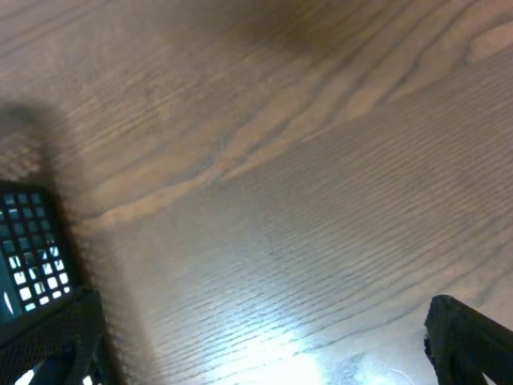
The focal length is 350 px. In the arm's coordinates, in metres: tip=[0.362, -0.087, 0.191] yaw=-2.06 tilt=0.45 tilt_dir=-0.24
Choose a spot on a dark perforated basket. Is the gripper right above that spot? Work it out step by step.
Dark perforated basket: pixel (0, 266)
Where the gripper would land: (291, 235)
Error right in the image ~ -0.197 m
Error up in the image ~ -0.017 m
Image right, in the arm's axes = (cos(yaw), sin(yaw)) = (cos(-2.06), sin(-2.06)) = (-0.470, -0.883)
Image up, in the arm's axes = (-sin(yaw), cos(yaw)) = (0.883, -0.470)
Move = error right * image right + error up * image up = -0.197 * (-0.470, -0.883) + (-0.017) * (0.883, -0.470) = (0.078, 0.182) m
New position = tip + move = (0.362, -0.087) + (0.078, 0.182) = (0.440, 0.095) m
Distance to move = sqrt(0.078**2 + 0.182**2) = 0.198 m
Lined up (within 0.02 m)? 0.198 >= 0.02, so no
